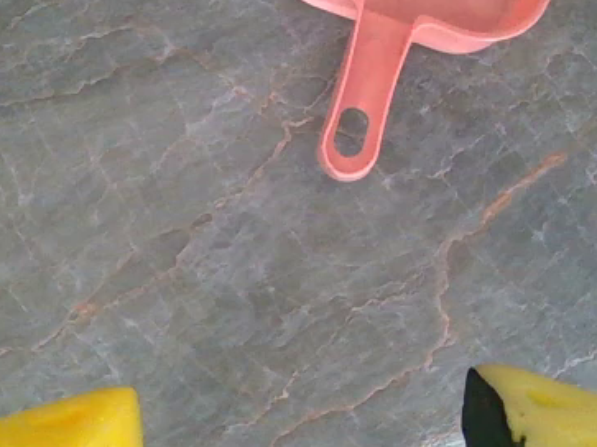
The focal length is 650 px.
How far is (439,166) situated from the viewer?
1.014ft

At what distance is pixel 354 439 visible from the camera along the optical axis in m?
0.303

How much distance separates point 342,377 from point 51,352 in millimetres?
130

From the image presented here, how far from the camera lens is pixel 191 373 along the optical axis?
29.5cm

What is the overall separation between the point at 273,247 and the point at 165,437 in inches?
3.79

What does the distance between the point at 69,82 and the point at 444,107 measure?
0.177 meters

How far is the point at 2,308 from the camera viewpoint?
0.942ft

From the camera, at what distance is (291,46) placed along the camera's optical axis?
0.992ft

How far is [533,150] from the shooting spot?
314mm

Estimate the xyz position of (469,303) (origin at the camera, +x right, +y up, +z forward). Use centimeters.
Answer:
(8.0, -3.7, 30.9)

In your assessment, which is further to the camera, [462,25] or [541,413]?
[462,25]

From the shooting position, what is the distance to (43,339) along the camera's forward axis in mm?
289

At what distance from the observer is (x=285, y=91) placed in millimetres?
302

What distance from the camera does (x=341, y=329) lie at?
30.3 centimetres

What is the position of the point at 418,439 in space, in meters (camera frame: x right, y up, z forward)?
(0.055, -0.098, 0.306)

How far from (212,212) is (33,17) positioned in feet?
0.404

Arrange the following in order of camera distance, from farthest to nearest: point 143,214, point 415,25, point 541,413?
point 143,214 > point 415,25 > point 541,413

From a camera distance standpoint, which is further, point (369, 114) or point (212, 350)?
point (212, 350)

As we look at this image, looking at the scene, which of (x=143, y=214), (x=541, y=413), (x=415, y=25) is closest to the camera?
(x=541, y=413)

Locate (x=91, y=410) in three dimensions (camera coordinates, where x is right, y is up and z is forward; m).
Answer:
(-0.026, -0.024, 0.084)

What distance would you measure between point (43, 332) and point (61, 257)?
0.111ft

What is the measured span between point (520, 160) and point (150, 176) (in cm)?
17.7

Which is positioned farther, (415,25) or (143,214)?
(143,214)
